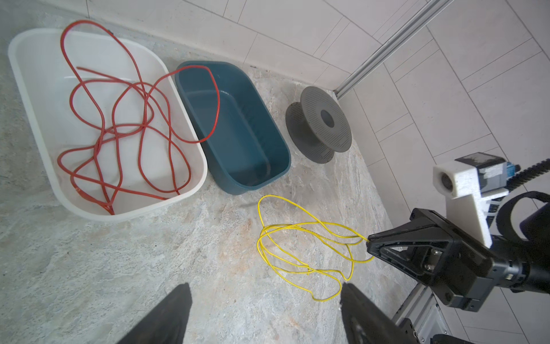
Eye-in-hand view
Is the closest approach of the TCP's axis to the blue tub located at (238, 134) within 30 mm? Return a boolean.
false

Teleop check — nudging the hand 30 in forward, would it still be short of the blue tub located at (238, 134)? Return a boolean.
false

